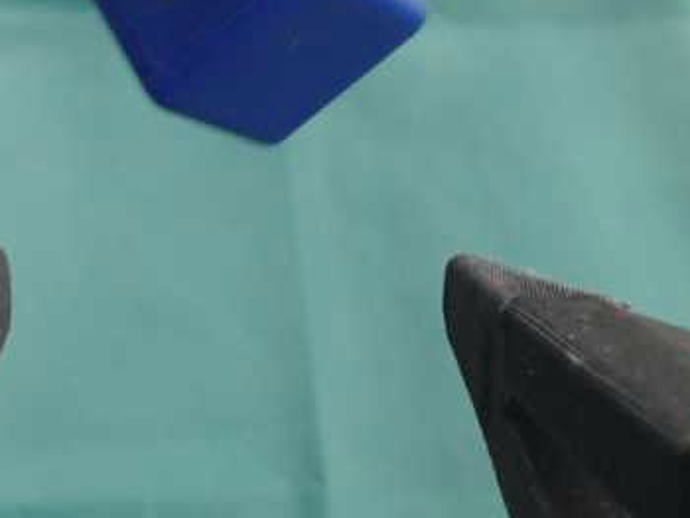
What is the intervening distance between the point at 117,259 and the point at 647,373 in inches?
16.56

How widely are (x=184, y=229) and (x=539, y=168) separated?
0.166 m

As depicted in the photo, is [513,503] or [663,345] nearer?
[663,345]

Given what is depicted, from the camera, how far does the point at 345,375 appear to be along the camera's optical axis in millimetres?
500

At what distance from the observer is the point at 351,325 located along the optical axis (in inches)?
20.25

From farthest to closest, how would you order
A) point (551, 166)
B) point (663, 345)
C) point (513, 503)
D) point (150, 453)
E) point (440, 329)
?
point (551, 166), point (440, 329), point (150, 453), point (513, 503), point (663, 345)

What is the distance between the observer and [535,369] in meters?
0.137

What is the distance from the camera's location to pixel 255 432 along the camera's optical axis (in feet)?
1.572

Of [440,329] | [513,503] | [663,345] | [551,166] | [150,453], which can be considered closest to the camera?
[663,345]

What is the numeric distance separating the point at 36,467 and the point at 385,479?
0.130 metres

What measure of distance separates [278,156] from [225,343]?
103mm

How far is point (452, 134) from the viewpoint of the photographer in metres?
0.587

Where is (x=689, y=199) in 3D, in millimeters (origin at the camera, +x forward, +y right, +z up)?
(579, 153, 27)

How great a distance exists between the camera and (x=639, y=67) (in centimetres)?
63.0

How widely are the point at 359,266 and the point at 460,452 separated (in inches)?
3.61

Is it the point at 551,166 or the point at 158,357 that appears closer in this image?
the point at 158,357

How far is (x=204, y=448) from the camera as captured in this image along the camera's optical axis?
0.472m

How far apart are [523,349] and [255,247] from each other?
1.299 feet

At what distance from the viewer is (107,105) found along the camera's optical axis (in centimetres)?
56.9

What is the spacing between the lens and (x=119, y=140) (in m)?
0.557

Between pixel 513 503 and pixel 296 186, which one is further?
pixel 296 186

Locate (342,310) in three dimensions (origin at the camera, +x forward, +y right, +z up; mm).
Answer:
(519, -1, -21)

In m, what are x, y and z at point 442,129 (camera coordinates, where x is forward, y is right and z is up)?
(0.588, 0.045, 0.060)
